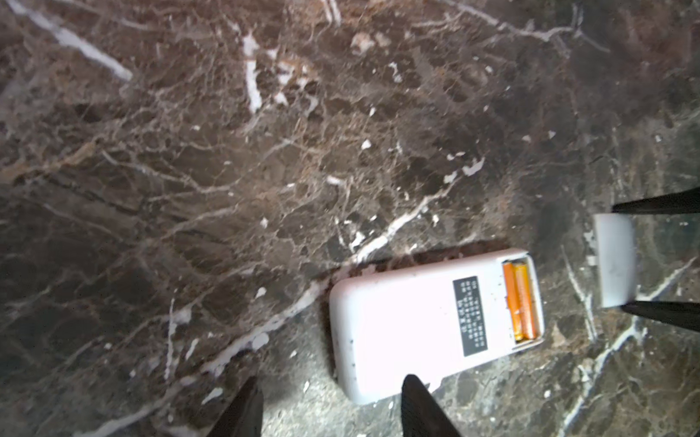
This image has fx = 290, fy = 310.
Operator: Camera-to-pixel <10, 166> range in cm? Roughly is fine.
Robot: 10 centimetres
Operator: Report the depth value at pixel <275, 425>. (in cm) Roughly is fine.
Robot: 13 centimetres
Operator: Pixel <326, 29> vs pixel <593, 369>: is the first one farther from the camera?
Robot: no
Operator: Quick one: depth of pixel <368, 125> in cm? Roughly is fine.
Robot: 17 centimetres
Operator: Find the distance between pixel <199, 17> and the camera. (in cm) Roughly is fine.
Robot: 14 centimetres
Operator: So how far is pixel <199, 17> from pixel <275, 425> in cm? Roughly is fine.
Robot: 19 centimetres
